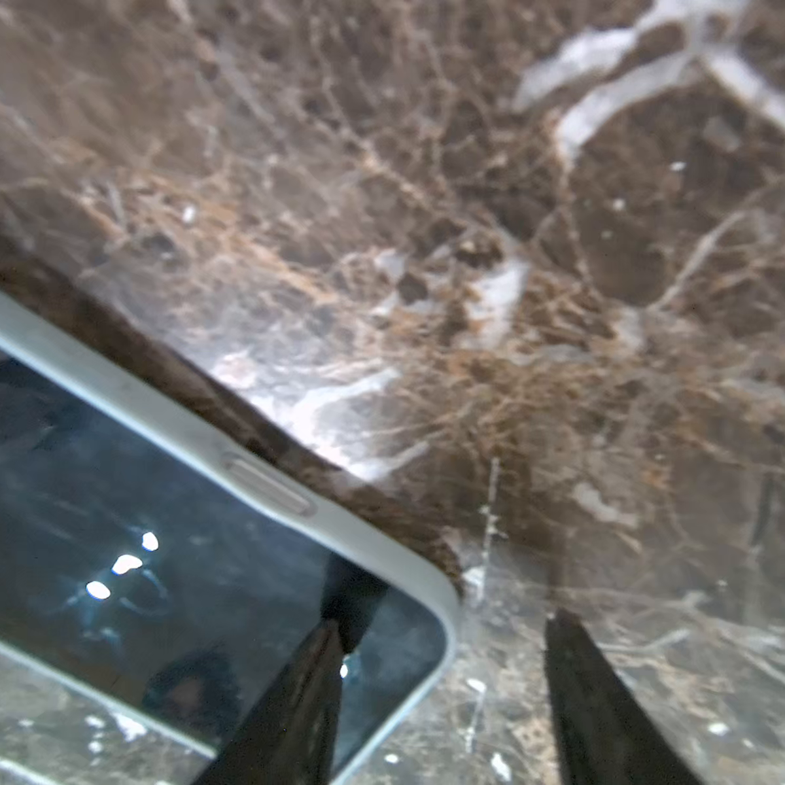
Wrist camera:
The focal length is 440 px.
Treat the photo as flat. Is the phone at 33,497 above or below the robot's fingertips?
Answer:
above
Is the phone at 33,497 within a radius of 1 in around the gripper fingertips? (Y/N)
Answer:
N
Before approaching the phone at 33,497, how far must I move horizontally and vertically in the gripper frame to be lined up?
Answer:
left 3.2 in / up 1.2 in
